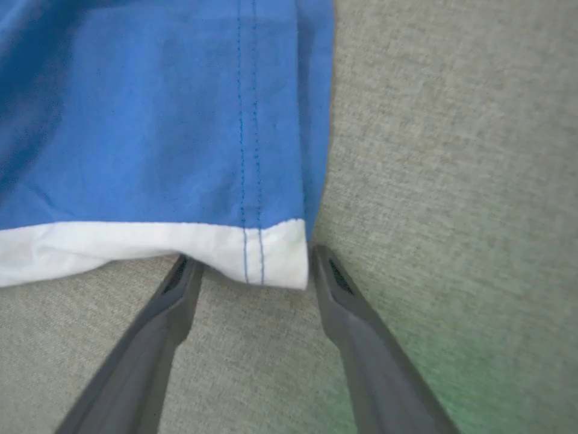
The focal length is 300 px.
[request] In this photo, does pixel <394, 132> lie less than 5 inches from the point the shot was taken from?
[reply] yes
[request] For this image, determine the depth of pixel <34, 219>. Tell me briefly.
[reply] I'd estimate 4.7 inches.
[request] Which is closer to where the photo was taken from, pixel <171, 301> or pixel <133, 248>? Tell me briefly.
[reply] Going with pixel <171, 301>.
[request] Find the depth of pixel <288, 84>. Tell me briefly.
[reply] 4.1 inches from the camera.
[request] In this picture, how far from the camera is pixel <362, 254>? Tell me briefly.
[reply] About 3.7 inches from the camera.
